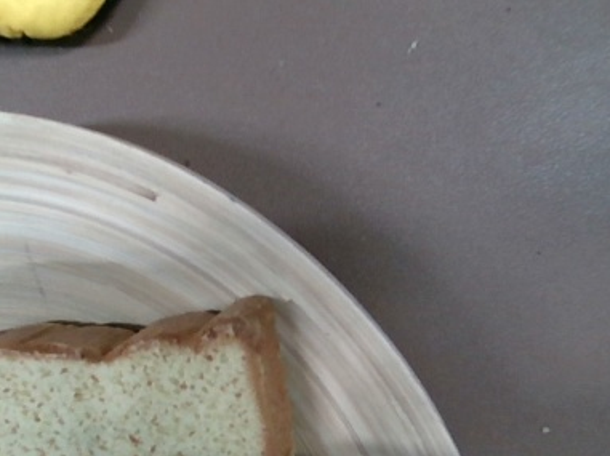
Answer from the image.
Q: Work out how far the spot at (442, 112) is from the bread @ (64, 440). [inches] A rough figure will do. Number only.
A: 6
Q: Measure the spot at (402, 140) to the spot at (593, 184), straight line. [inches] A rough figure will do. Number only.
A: 2
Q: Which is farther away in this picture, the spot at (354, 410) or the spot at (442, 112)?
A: spot at (442, 112)
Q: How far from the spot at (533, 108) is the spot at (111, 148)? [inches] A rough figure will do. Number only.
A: 5
